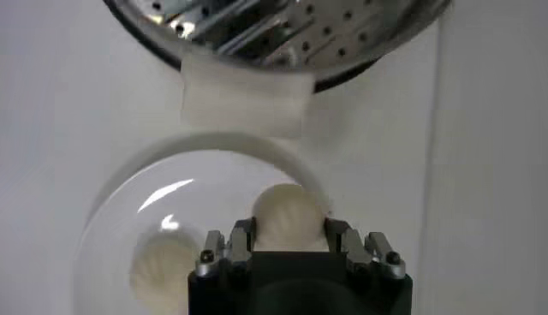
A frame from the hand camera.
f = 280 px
Input: What distance is there between the point at x=92, y=92 and the point at x=408, y=264? Use centimeters. A rough figure will do.
Output: Around 52cm.
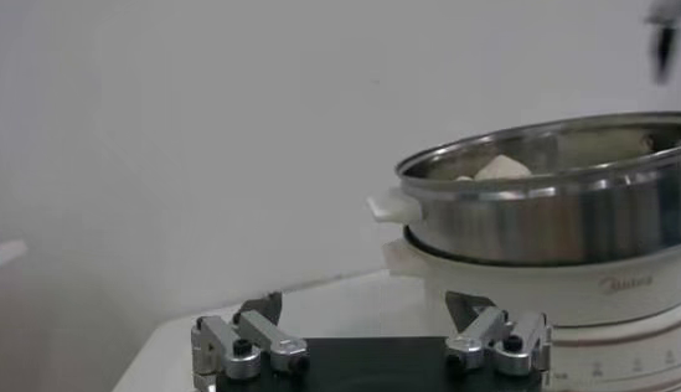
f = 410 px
Input: What distance is there between the point at x=494, y=153 and the point at x=515, y=66? Use centimeters. A rough figure will do.
Output: Around 27cm.
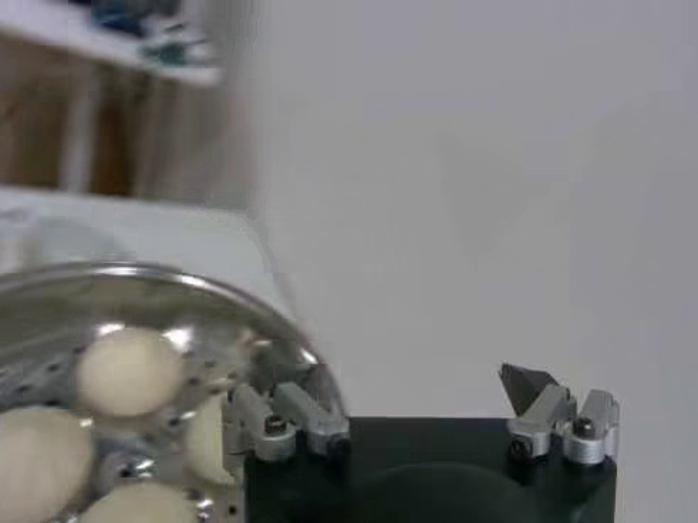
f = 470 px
Input: What distance is there between the point at x=155, y=220 and the point at x=320, y=94? Use centimeters. A rough figure will do.
Output: Around 35cm.
